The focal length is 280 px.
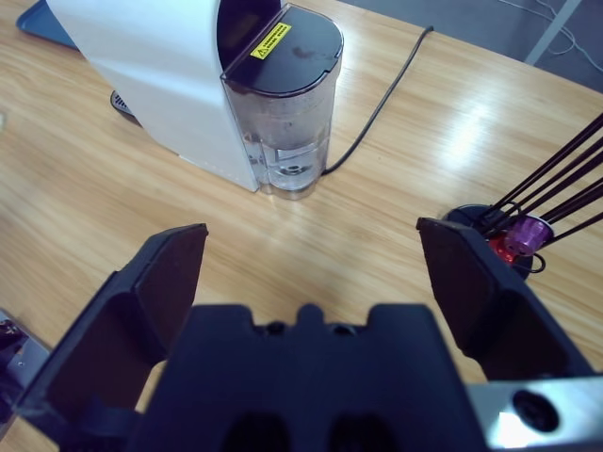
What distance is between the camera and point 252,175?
33.4cm

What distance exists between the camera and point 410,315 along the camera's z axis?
6.1 cm

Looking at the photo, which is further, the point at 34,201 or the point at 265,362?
the point at 34,201

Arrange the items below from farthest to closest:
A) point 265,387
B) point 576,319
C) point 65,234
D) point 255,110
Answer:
point 65,234
point 576,319
point 255,110
point 265,387

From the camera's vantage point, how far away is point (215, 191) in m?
0.369

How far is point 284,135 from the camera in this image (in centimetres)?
24.9

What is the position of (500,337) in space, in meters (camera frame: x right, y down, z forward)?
(0.055, 0.028, 0.080)

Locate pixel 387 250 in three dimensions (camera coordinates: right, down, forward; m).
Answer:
(0.094, 0.013, 0.337)

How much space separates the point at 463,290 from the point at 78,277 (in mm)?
401

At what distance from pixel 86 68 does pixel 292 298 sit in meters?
0.521

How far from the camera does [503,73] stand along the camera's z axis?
442 mm

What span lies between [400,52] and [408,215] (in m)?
0.300

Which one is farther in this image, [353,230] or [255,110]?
[353,230]

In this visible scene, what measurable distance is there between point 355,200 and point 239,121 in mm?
174

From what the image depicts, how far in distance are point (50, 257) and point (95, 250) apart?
5.7cm

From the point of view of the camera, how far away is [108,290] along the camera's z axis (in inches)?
2.96

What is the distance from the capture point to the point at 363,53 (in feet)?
1.511

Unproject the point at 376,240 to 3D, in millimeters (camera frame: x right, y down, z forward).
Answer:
(82, 1, 342)

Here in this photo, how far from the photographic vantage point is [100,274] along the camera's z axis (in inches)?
12.95

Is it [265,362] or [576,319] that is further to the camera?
[576,319]

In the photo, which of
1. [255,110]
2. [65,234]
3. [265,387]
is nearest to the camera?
[265,387]

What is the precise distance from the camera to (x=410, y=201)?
1.183 feet

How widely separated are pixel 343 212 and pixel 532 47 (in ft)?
6.583
